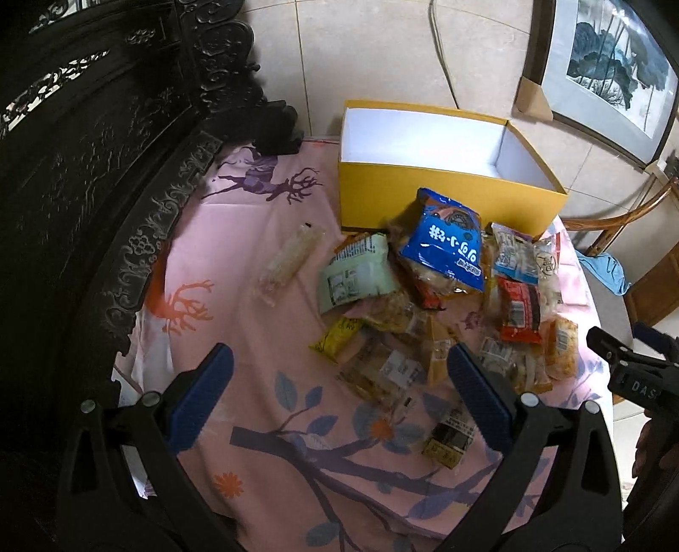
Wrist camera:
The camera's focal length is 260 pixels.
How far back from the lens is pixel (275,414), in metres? 0.242 m.
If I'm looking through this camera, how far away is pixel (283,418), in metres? 0.240 m.
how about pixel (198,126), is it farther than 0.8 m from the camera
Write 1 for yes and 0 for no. 0
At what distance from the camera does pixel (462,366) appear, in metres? 0.094 m.
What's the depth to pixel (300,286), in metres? 0.326 m.
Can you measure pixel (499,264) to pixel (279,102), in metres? 0.473 m.
